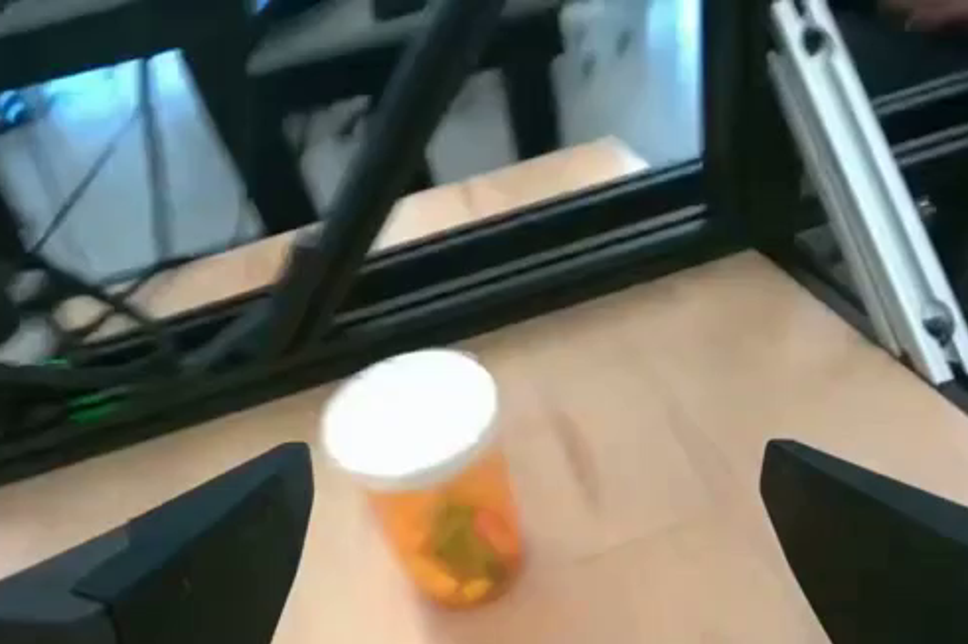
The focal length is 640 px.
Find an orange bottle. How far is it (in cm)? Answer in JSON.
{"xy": [413, 411], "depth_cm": 15.8}
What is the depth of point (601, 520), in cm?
20.0
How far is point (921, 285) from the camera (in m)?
0.219
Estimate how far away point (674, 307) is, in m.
0.278
